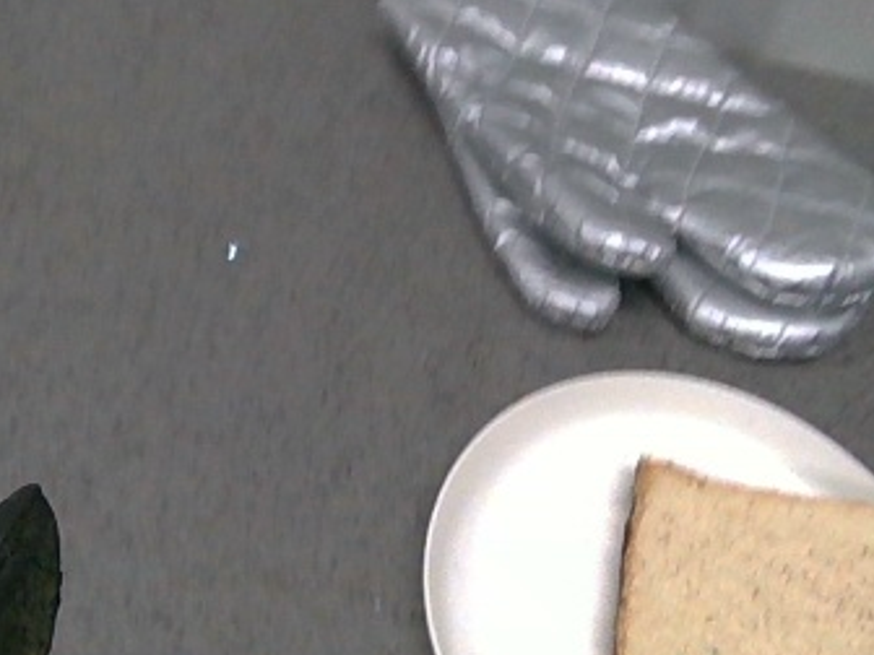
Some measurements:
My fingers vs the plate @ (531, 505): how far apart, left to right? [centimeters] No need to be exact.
Best guess: 4 cm right.

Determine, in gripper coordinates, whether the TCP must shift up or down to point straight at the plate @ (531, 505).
Go down.

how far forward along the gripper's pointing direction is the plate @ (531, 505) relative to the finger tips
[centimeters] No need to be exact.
22 cm along the approach axis.

